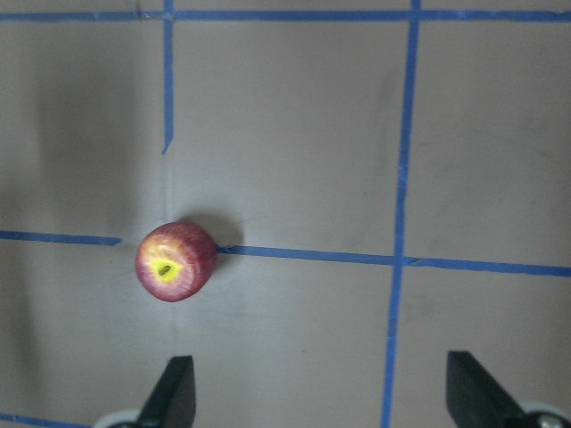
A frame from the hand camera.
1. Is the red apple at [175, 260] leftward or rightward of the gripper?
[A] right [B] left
B
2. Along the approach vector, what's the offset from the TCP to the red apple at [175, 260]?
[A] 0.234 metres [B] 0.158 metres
A
